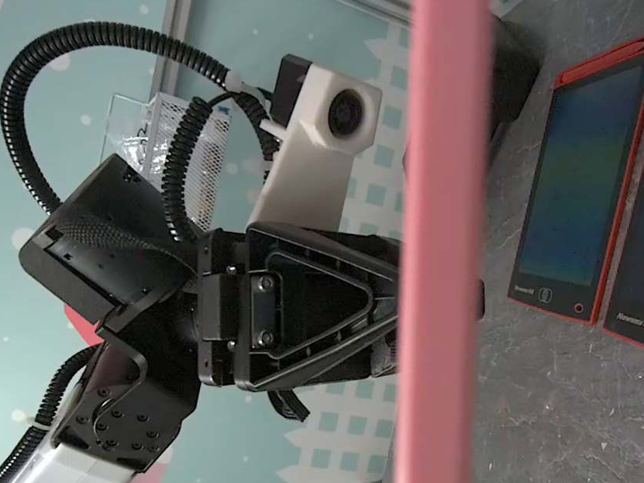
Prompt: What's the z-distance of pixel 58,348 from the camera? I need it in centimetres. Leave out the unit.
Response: 80.1

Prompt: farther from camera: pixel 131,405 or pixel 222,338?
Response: pixel 131,405

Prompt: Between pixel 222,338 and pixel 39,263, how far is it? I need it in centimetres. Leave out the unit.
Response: 11.0

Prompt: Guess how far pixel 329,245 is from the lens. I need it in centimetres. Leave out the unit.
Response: 24.3

